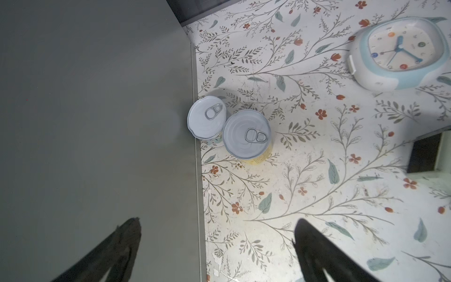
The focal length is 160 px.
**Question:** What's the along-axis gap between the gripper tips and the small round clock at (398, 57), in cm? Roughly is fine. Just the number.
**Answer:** 19

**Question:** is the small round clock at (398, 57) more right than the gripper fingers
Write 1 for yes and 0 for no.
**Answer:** 1

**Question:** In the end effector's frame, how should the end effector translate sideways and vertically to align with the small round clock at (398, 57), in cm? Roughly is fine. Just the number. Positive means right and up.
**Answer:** 26, 8

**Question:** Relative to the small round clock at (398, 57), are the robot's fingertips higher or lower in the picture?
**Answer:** lower

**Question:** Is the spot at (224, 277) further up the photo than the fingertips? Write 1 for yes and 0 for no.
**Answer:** 0

